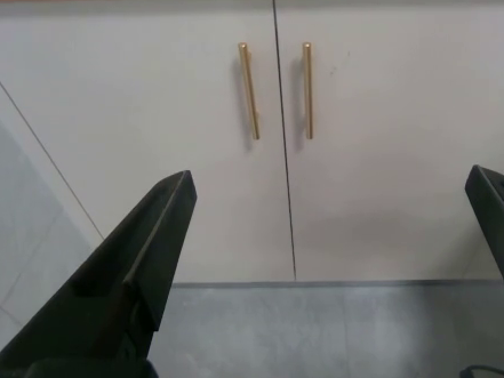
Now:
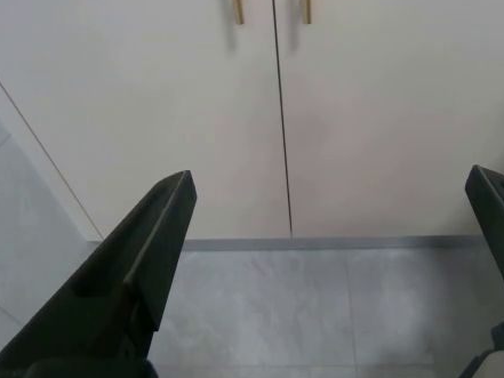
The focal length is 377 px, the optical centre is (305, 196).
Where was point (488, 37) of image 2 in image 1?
[456, 140]
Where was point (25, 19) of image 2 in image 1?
[85, 132]
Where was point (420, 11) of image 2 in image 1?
[399, 125]
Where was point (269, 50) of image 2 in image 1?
[278, 151]
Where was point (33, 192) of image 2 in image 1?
[79, 251]
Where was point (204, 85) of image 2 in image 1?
[224, 174]
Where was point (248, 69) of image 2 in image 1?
[261, 163]
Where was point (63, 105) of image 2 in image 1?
[108, 188]
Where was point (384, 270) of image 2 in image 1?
[376, 306]
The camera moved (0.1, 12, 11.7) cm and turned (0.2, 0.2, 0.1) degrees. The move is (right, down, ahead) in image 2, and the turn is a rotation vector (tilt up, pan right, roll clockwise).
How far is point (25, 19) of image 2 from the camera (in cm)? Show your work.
Same point in image 1: (85, 132)
Lens distortion: small
With the camera's turn undone = (85, 132) rotated by (-0.2, -0.2, -0.1) degrees = (83, 134)
Shift in y = 134 - 19 = 115 px
Pixels from centre = 134 - 196 = -62 px
Depth = (focal length × move down - pixels from centre × move ahead) / shift = (377 × 12 - (-62) × 11.7) / 115 = (4524 - (-725.4)) / 115 = 5249.4 / 115 = 45.6 cm
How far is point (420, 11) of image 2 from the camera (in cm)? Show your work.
Same point in image 1: (399, 125)
Lens distortion: small
With the camera's turn undone = (399, 125) rotated by (-0.2, -0.2, -0.1) degrees = (397, 126)
Shift in y = 126 - 11 = 115 px
Pixels from centre = 126 - 196 = -70 px
Depth = (focal length × move down - pixels from centre × move ahead) / shift = (377 × 12 - (-70) × 11.7) / 115 = (4524 - (-819)) / 115 = 5343 / 115 = 46.5 cm
